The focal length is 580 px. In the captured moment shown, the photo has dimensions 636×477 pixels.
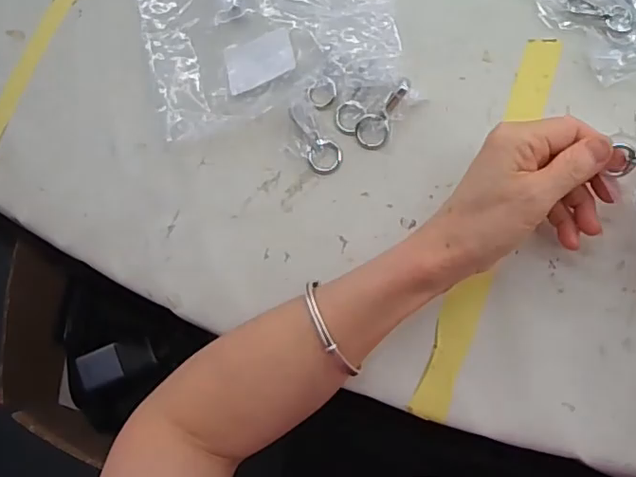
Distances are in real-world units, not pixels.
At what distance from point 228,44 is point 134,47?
7.5cm

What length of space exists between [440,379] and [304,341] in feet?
0.297

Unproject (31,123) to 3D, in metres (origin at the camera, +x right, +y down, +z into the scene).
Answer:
(-0.228, -0.076, 0.410)

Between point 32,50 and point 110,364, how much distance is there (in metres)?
0.433

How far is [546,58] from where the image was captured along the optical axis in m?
0.352

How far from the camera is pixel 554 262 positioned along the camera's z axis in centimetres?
33.8

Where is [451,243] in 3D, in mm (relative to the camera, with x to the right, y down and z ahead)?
(67, 3, 288)

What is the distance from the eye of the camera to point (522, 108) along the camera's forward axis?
0.354 m

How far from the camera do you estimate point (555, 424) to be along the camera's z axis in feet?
1.064

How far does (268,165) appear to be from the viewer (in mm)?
376

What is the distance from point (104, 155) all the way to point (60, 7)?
0.143 meters

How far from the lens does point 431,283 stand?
0.297 metres

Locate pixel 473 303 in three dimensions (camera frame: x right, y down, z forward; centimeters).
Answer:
(9.3, 4.1, 34.6)

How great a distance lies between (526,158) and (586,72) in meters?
0.125

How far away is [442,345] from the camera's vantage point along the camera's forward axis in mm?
346

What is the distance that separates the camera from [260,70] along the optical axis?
0.381 m

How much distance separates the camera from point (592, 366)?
0.327m
